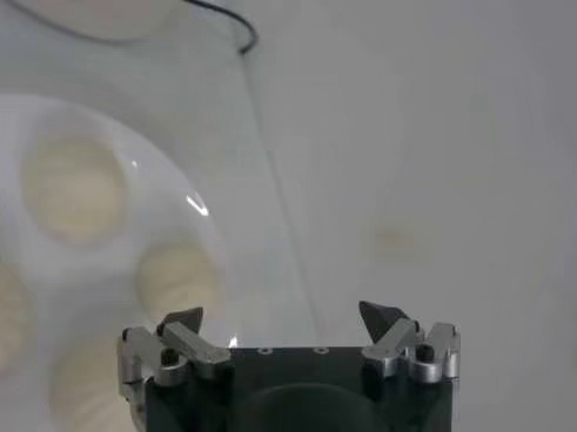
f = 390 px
[request] Does the point at (25, 364) fall at a range of less than 54 cm from the camera? Answer in JSON.
[reply] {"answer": true}
[request] How far apart, point to point, are the point at (528, 44) and the point at (263, 344)? Use centimeters. A rough figure will do. Answer in JSON.
[reply] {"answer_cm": 45}
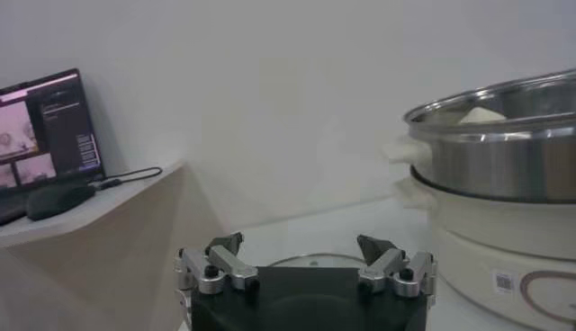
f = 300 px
[request] Does the point at (7, 189) fall at a range of less than 200 cm from the camera? Answer in JSON.
[reply] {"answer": true}
[request] How far apart, point to point, are the point at (75, 202) and the point at (473, 14)? Use centimeters. A rough figure will do. Answer in JSON.
[reply] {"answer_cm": 80}
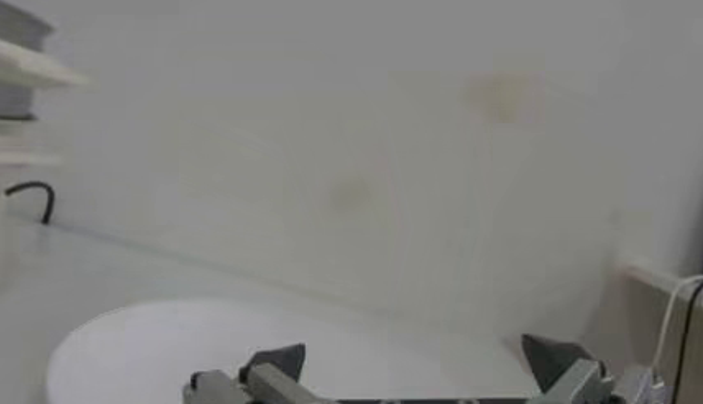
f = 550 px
[request] Does the point at (222, 363) fall at a range of less than 20 cm from the camera? Answer in JSON.
[reply] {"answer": false}
[request] How far apart, point to point, are the point at (587, 238) and the point at (459, 171)? Use centimeters. A rough figure will do. Answer in JSON.
[reply] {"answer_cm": 21}
